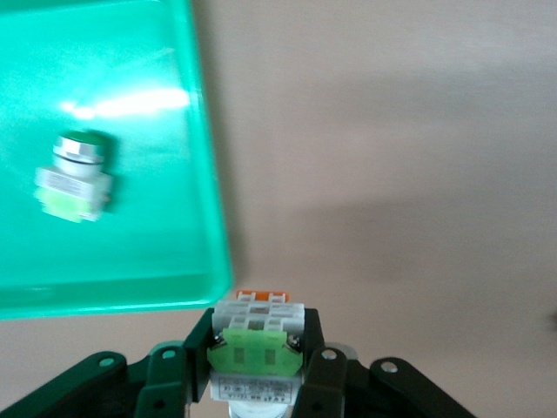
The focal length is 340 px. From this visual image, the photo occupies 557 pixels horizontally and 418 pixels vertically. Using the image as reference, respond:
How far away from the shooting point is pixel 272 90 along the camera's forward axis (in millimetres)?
247

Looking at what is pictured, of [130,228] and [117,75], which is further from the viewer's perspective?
[130,228]

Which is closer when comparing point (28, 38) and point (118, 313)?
point (28, 38)

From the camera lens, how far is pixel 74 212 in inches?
9.80

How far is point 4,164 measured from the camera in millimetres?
270

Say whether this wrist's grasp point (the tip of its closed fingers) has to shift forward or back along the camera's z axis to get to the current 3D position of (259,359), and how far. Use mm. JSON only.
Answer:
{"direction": "back", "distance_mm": 38}

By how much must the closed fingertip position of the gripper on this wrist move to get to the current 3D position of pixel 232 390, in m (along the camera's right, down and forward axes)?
(-0.009, 0.007, -0.034)

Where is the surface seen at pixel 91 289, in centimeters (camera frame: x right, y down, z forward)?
(-16.7, 6.8, 29.5)

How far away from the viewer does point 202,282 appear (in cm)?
28.5

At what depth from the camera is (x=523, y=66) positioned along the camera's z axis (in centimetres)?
23.8

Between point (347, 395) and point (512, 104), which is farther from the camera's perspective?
point (512, 104)

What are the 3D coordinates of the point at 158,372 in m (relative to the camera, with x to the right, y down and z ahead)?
(-0.038, 0.049, 0.103)

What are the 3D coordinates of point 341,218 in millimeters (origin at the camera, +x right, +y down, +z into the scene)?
(50, 4, 278)

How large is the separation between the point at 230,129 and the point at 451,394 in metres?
0.332

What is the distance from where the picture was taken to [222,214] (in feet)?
0.918

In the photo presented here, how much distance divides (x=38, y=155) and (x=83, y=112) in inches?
2.10

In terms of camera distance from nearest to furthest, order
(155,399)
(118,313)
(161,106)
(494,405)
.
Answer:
(155,399), (161,106), (118,313), (494,405)

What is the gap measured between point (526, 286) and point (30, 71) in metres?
0.438

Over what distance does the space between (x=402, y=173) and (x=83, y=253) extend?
0.279 metres

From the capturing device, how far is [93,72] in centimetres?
24.6

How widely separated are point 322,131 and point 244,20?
0.094m

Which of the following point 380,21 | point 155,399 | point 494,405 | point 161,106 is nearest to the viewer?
point 155,399

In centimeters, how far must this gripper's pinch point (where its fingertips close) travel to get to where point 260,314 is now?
3.6

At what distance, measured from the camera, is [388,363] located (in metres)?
0.110

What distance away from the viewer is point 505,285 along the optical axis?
0.295m

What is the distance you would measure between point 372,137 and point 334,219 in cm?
7.2

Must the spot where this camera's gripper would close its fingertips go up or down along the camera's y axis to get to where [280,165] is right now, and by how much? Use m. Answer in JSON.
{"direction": "up", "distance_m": 0.100}
